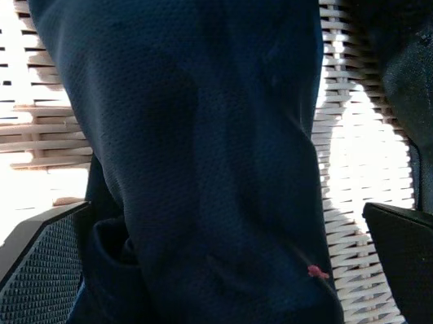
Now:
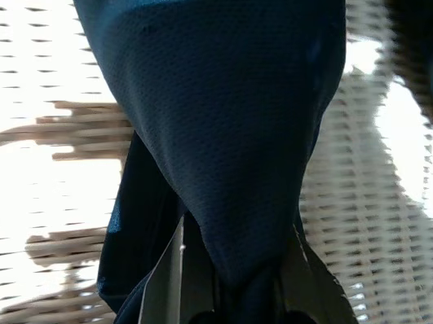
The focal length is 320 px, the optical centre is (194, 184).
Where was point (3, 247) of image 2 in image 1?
out of view
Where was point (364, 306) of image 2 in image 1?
hidden
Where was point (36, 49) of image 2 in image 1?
out of view
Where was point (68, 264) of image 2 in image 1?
out of view
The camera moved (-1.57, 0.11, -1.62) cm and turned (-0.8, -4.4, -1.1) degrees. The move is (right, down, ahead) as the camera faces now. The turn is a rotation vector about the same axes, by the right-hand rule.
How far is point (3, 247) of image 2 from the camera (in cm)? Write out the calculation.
In image 1: out of view, so can't triangulate
Depth by eye ≈ 11.0 cm
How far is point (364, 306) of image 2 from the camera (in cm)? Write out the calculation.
In image 1: hidden, so can't triangulate
Depth by eye ≈ 14.1 cm
